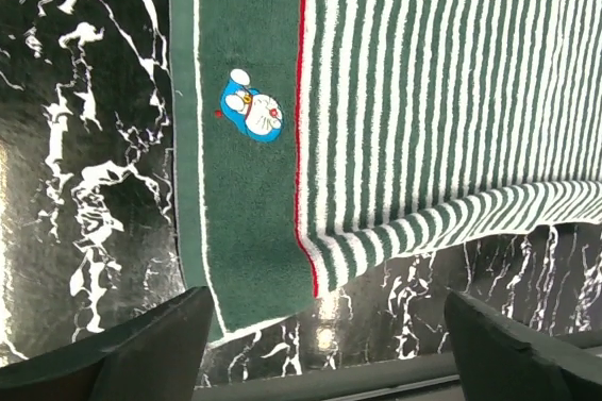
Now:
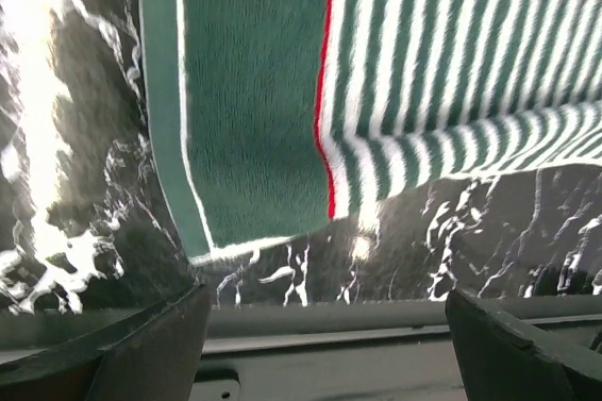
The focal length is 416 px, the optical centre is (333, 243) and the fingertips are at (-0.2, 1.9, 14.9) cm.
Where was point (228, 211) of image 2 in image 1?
[237, 301]
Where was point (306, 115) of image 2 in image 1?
[289, 225]
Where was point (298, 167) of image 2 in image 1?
[288, 262]
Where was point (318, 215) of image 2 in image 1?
[306, 296]
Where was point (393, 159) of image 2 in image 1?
[355, 248]
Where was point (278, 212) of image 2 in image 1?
[275, 298]
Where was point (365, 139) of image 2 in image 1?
[333, 237]
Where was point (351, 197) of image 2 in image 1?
[329, 279]
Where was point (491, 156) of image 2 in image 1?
[426, 237]
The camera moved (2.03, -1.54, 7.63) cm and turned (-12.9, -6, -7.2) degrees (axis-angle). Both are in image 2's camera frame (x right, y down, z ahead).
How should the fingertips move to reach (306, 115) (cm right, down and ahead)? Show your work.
Same point in image 1: (289, 225)
Lens distortion: small
Without the rotation = (289, 225) rotated by (12.9, 6, 7.2) degrees = (341, 126)
Shift in x = 341 - 306 = 35 px
Pixels from centre = 341 - 333 = 8 px
Depth = (focal length * move right - pixels from centre * move ahead) / shift = (416 * 2.03 - 8 * 7.63) / 35 = (844.48 - 61.04) / 35 = 783.44 / 35 = 22.4 cm
Right of the camera = (x - centre x) * depth / focal length = (306 - 333) * 22.4 / 416 = -1.5 cm
Down from the camera = (y - centre y) * depth / focal length = (115 - 243) * 22.4 / 416 = -6.9 cm
Offset = (right, down, depth) - fingertips = (-1.5, -6.9, 22.4) - (-0.2, 1.9, 14.9) = (-1.3, -8.8, 7.5) cm
Would closing now pinch that exact spot? no
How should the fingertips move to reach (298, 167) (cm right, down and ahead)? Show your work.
Same point in image 1: (288, 262)
Lens distortion: small
Without the rotation = (288, 262) rotated by (12.9, 6, 7.2) degrees = (335, 165)
Shift in x = 335 - 298 = 37 px
Pixels from centre = 335 - 333 = 2 px
Depth = (focal length * move right - pixels from centre * move ahead) / shift = (416 * 2.03 - 2 * 7.63) / 37 = (844.48 - 15.26) / 37 = 829.22 / 37 = 22.4 cm
Right of the camera = (x - centre x) * depth / focal length = (298 - 333) * 22.4 / 416 = -1.9 cm
Down from the camera = (y - centre y) * depth / focal length = (167 - 243) * 22.4 / 416 = -4.1 cm
Offset = (right, down, depth) - fingertips = (-1.9, -4.1, 22.4) - (-0.2, 1.9, 14.9) = (-1.7, -6.0, 7.5) cm
Would closing now pinch that exact spot? no
